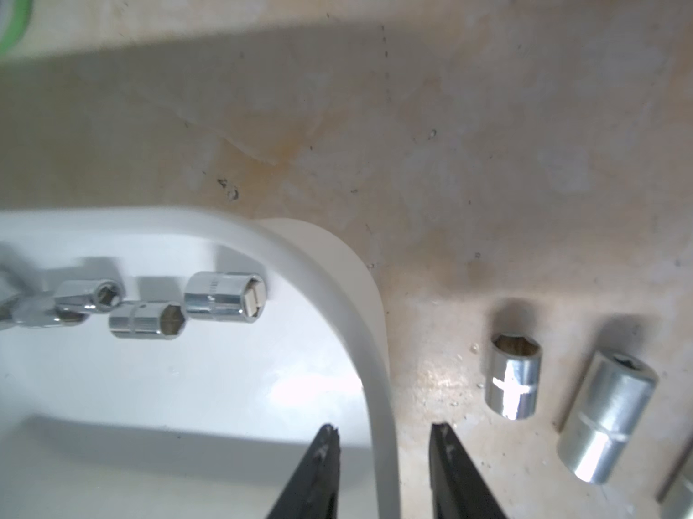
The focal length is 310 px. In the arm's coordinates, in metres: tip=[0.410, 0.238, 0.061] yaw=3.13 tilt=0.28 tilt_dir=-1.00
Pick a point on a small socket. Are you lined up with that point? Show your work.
Small socket: pixel (138, 320)
Going straight down, the gripper lands at: (391, 362)
Offset right in the picture ≈ -0.100 m
Offset up in the picture ≈ 0.024 m
Picture right, in the arm's axes = (cos(yaw), sin(yaw)) = (cos(3.13), sin(3.13)) = (-1.000, 0.012)
Picture up, in the arm's axes = (-sin(yaw), cos(yaw)) = (-0.012, -1.000)
Move = offset right · picture right + offset up · picture up = -0.100 · (-1.000, 0.012) + 0.024 · (-0.012, -1.000) = (0.100, -0.025) m
Target = tip + move = (0.410, 0.238) + (0.100, -0.025) = (0.510, 0.213) m
Distance to move = √(0.100² + (-0.025)²) = 0.103 m
Lined up (within 0.02 m)? 0.103 ≥ 0.02, so no
